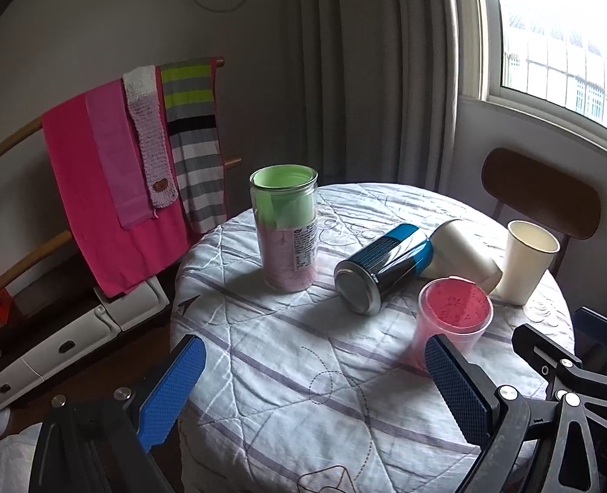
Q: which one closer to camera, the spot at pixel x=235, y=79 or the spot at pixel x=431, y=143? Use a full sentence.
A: Comparing the spot at pixel x=235, y=79 and the spot at pixel x=431, y=143, the smaller distance from the camera belongs to the spot at pixel x=431, y=143.
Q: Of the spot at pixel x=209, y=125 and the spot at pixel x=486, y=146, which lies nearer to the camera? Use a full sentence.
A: Between the spot at pixel x=209, y=125 and the spot at pixel x=486, y=146, the one more in the foreground is the spot at pixel x=486, y=146.
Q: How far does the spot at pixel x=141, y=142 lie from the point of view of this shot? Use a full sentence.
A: In this image, the depth of the spot at pixel x=141, y=142 is roughly 76.5 centimetres.
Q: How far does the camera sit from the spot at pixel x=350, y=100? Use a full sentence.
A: The distance between the lens and the spot at pixel x=350, y=100 is 98.9 centimetres.
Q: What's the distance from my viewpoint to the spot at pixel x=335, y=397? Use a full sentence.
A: Looking through the camera, the spot at pixel x=335, y=397 is about 19.0 centimetres away.
